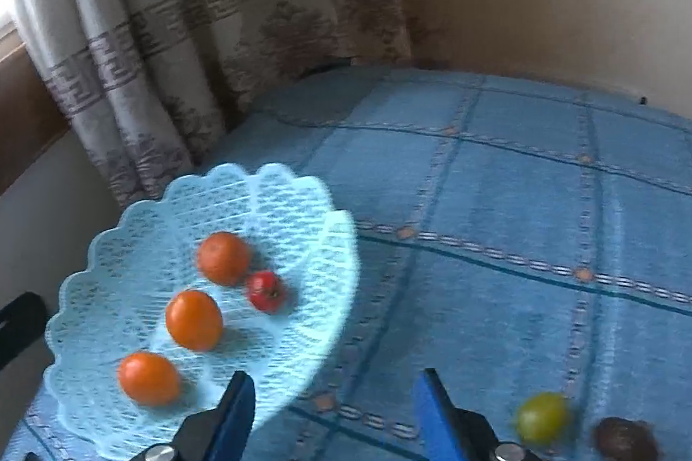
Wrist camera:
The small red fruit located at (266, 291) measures 2.8 centimetres across.
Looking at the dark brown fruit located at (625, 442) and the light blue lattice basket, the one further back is the light blue lattice basket.
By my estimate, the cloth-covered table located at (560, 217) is 25.0 centimetres from the camera.
